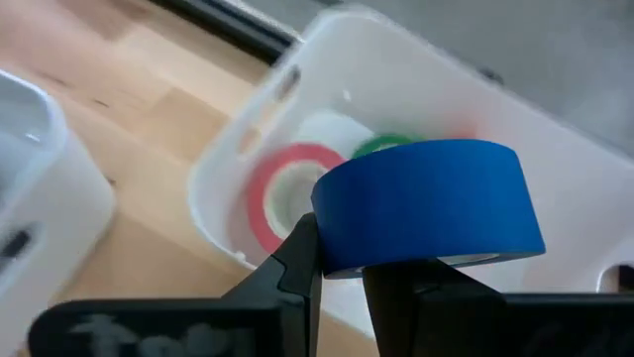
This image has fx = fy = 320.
The vector from the blue roll at column 426, row 199 to the white bin at column 381, row 84 has a length of 14.0 centimetres.
